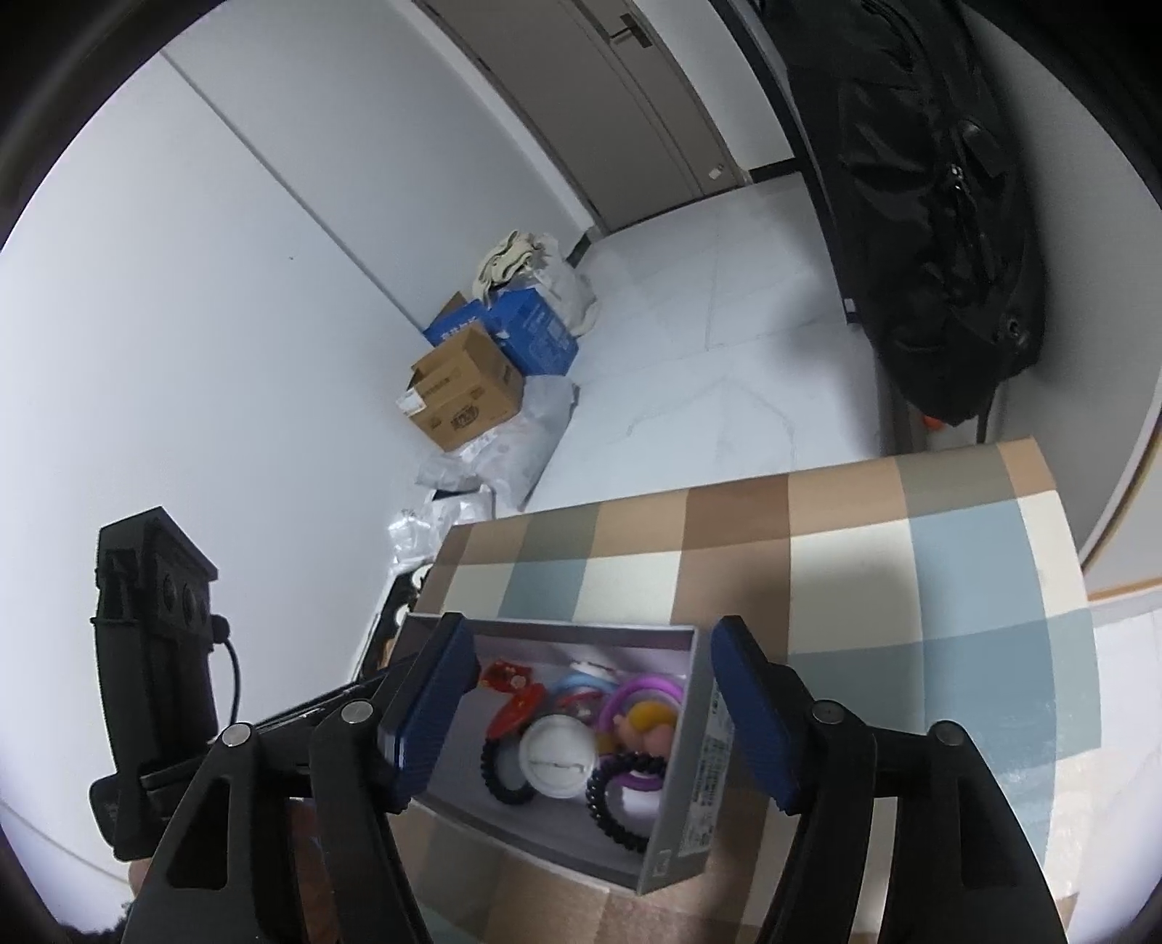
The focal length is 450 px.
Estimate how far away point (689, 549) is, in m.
0.248
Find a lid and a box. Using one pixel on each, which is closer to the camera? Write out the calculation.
Lid: at (558, 749), depth: about 18.9 cm
Box: at (465, 388), depth: about 104.5 cm
Comparison: 18.9 < 104.5
Answer: lid
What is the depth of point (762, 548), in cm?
22.1
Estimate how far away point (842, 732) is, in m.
0.065
